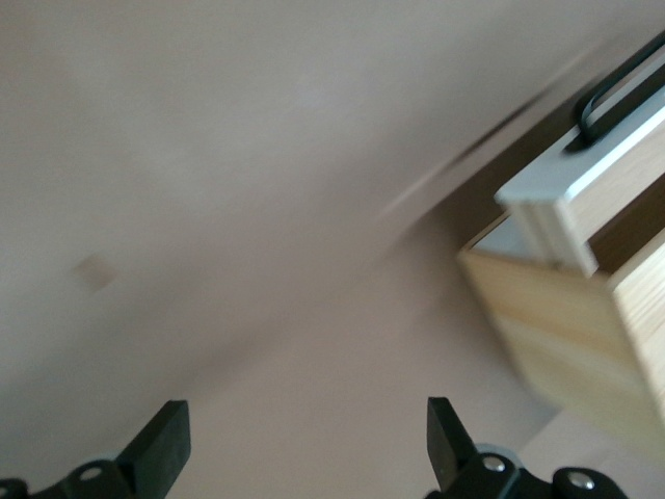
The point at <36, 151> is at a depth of 13 inches.
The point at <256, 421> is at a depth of 17 inches.
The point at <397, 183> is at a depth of 18 inches.
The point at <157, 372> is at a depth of 16 inches.
